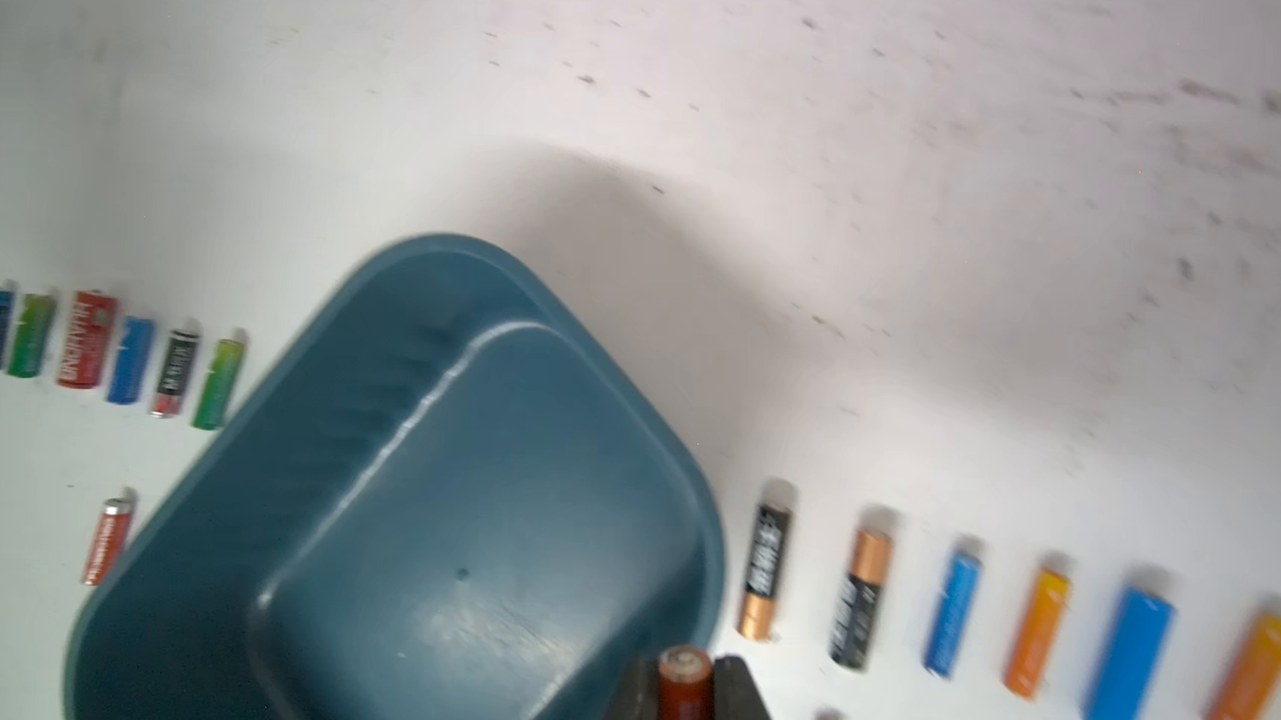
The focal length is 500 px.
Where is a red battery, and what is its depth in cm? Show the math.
Position in the image: (95, 309)
Edge pixels: (77, 387), (97, 293)
Size in pixels = sqrt((97 - 77)**2 + (387 - 293)**2) = 96 px
Actual size ~ 4.8 cm
Depth = focal length * actual size / size in pixels = 500 * 4.8 / 96 = 25.0 cm
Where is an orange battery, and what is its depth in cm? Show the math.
Position in the image: (1053, 589)
Edge pixels: (1017, 693), (1057, 574)
Size in pixels = sqrt((1057 - 1017)**2 + (693 - 574)**2) = 126 px
Actual size ~ 4.4 cm
Depth = focal length * actual size / size in pixels = 500 * 4.4 / 126 = 17.5 cm
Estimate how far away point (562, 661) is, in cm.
21.8
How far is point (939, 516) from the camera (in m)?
0.194
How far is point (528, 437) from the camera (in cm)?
22.2
